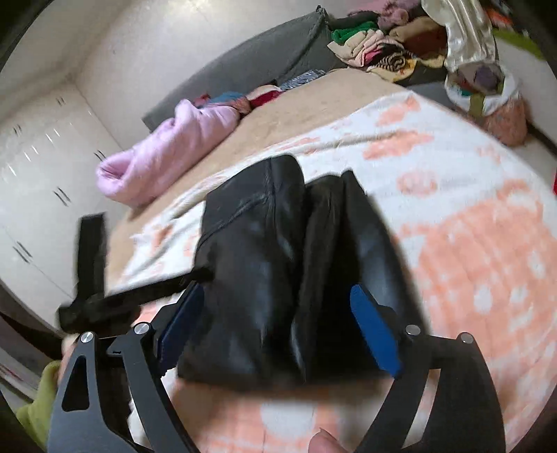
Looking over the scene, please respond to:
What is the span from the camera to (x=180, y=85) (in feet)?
5.602

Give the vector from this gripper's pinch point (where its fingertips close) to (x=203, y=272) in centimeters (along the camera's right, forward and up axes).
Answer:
(-7.8, 8.0, -1.0)

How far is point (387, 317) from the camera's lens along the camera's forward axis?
75mm

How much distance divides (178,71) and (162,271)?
2.283 m

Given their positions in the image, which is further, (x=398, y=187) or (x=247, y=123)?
(x=247, y=123)

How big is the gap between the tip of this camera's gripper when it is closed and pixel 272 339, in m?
0.051

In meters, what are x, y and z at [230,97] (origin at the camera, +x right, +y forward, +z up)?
(-0.332, 1.292, 0.932)

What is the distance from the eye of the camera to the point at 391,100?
1.511 ft

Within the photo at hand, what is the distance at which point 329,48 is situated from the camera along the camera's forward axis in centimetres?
130.0

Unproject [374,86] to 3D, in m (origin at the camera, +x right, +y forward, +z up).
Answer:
(0.401, 0.666, 0.581)

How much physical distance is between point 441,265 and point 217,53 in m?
2.386

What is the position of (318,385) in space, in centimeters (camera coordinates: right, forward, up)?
(4.0, 16.3, -15.3)

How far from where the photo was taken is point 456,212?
0.200m

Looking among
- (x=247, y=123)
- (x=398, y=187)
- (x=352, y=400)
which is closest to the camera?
(x=352, y=400)

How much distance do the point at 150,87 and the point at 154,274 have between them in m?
2.444

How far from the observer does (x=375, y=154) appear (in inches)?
14.32

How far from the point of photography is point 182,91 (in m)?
1.711

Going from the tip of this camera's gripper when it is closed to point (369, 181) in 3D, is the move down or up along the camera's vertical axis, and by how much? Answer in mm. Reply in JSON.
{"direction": "up", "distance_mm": 113}

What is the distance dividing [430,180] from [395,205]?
0.248 ft

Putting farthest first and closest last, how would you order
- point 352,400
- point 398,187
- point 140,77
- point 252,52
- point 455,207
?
1. point 140,77
2. point 252,52
3. point 398,187
4. point 455,207
5. point 352,400

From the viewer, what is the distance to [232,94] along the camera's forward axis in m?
1.321

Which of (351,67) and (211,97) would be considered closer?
(351,67)

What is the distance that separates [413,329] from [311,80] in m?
1.794

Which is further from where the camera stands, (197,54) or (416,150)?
(197,54)

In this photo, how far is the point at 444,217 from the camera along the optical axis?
208mm

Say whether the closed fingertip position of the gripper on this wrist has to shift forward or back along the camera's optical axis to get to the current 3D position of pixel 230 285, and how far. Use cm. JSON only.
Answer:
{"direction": "forward", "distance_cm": 6.4}

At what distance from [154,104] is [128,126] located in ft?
1.818
